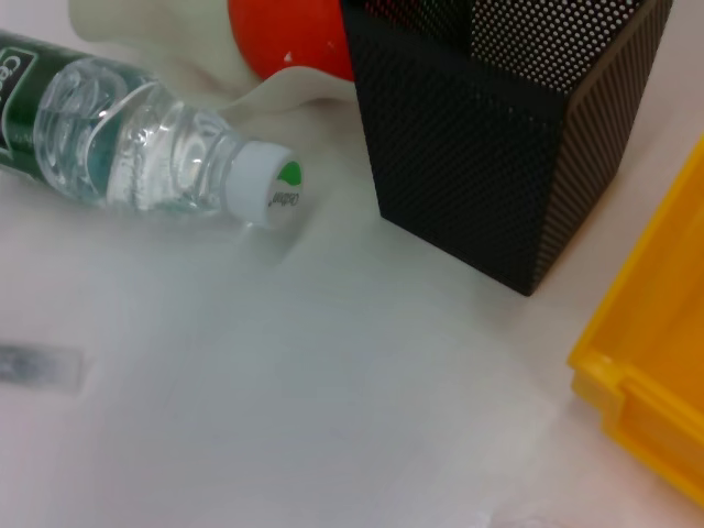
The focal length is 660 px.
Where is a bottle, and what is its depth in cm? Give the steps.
Location: (94, 127)
Opposite edges: (125, 208), (159, 82)
Span in pixels = √((159 - 125)² + (208 - 82)²) = 131 px
Actual span ≈ 5.2 cm
Depth = focal length · actual span / span in pixels = 660 · 5.2 / 131 = 26.2 cm
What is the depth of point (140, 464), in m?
0.247
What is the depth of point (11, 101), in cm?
26.7
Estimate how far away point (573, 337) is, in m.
0.248
